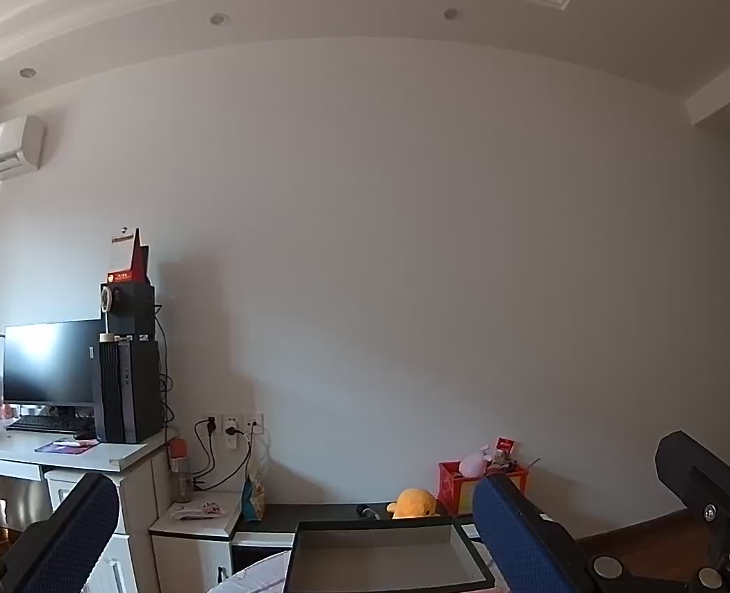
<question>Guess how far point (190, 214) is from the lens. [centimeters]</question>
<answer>174 cm</answer>
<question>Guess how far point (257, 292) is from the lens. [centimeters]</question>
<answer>172 cm</answer>
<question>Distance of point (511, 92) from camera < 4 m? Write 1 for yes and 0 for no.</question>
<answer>1</answer>
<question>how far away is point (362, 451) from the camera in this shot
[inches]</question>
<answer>66 in</answer>
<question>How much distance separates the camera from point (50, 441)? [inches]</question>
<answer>48 in</answer>
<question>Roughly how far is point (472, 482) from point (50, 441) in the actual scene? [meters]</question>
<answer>1.64 m</answer>
